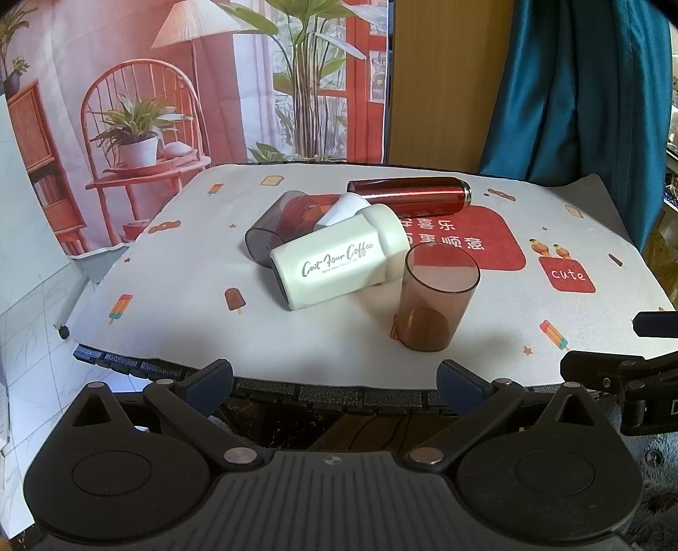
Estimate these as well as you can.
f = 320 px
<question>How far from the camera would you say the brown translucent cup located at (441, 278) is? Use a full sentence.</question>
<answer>The camera is separated from the brown translucent cup located at (441, 278) by 10.9 inches.</answer>
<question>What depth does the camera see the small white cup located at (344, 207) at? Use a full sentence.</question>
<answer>The small white cup located at (344, 207) is at a depth of 15.6 inches.</answer>
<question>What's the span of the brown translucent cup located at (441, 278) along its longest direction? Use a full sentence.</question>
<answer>At its longest, the brown translucent cup located at (441, 278) measures roughly 4.2 inches.</answer>
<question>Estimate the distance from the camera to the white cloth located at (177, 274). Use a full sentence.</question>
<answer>By my estimate, the white cloth located at (177, 274) is 15.4 inches from the camera.</answer>
